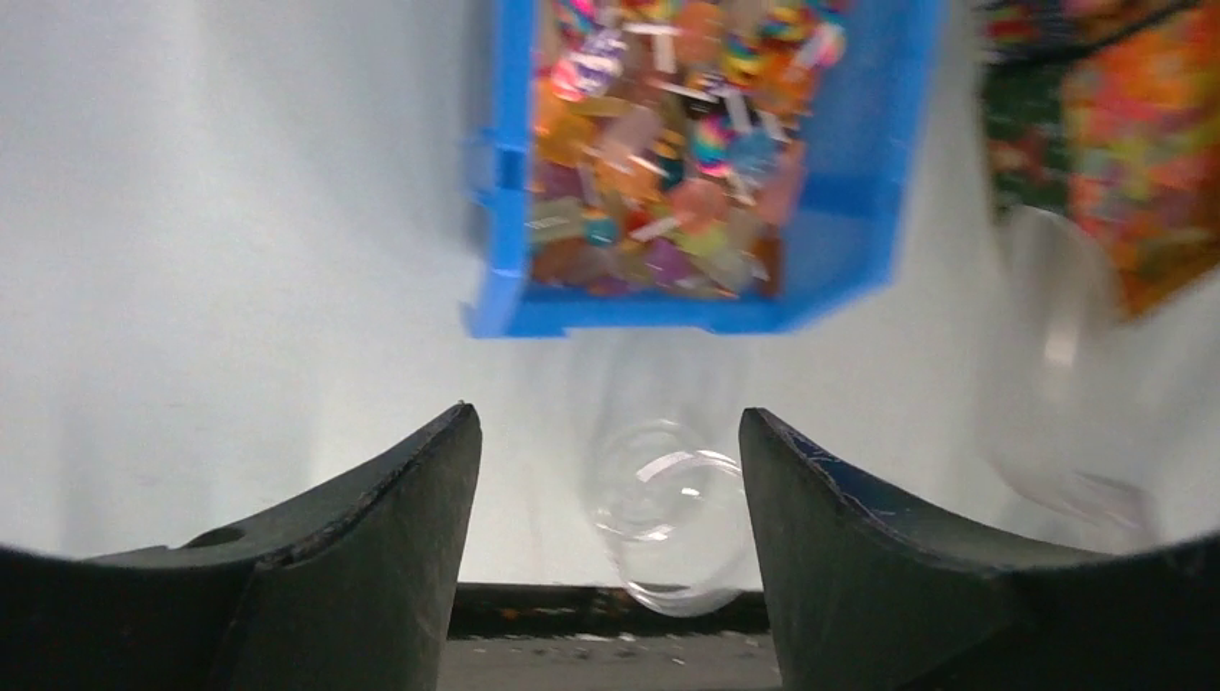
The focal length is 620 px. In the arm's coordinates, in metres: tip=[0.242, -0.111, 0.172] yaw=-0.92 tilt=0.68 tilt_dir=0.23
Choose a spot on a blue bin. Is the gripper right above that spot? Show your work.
Blue bin: pixel (862, 128)
Where the gripper would land: (520, 321)
Offset right in the picture: about 0.126 m
Offset up in the picture: about 0.075 m
Picture right, in the arm's axes = (cos(yaw), sin(yaw)) = (cos(-0.92), sin(-0.92)) = (0.606, -0.796)
Picture up, in the arm's axes = (-sin(yaw), cos(yaw)) = (0.796, 0.606)
Move = offset right * picture right + offset up * picture up = 0.126 * (0.606, -0.796) + 0.075 * (0.796, 0.606) = (0.136, -0.055) m
New position = tip + move = (0.242, -0.111) + (0.136, -0.055) = (0.378, -0.166) m
Length of the move = sqrt(0.136^2 + (-0.055)^2) = 0.147 m
Lined up (within 0.02 m)? 0.147 >= 0.02, so no
